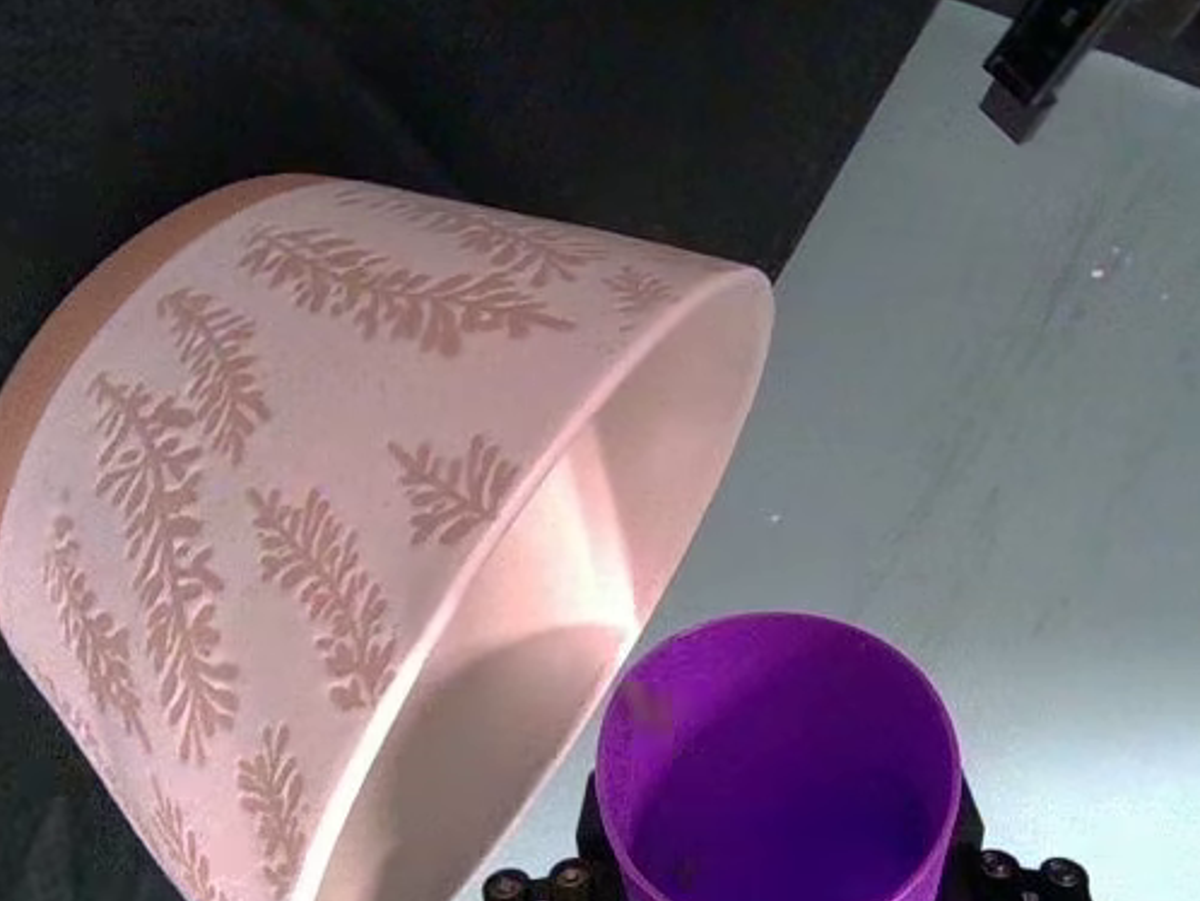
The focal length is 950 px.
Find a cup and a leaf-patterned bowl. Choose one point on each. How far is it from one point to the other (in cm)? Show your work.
Cup: pixel (777, 752), depth ≈ 16.7 cm
Leaf-patterned bowl: pixel (343, 475), depth ≈ 10.8 cm
Gap across the image ≈ 7.3 cm
Depth gap = 16.7 - 10.8 = 5.9 cm
Total distance = √(gap across the image² + depth gap²) = √(7.3² + 5.9²) = 9.4 cm
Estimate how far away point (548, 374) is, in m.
0.11
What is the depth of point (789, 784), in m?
0.17
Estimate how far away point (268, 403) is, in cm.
11.5
